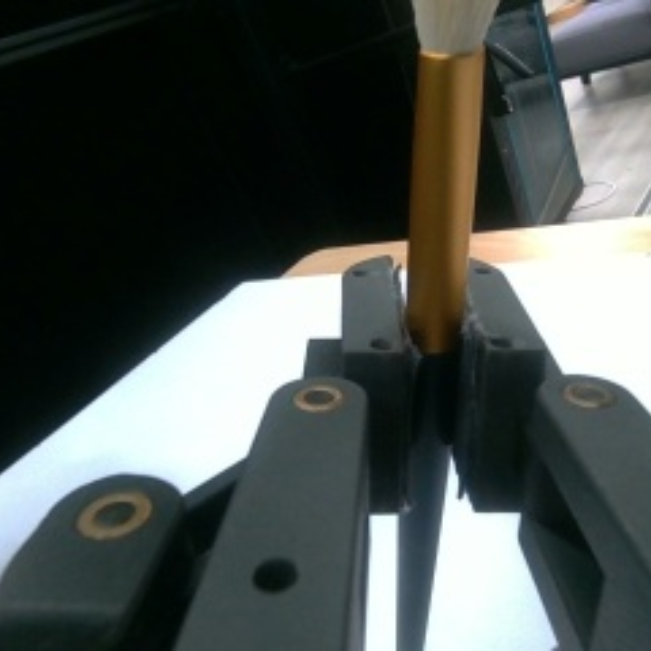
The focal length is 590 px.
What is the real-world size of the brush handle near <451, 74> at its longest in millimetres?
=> 43 millimeters.
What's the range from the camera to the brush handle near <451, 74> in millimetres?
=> 80 millimeters.
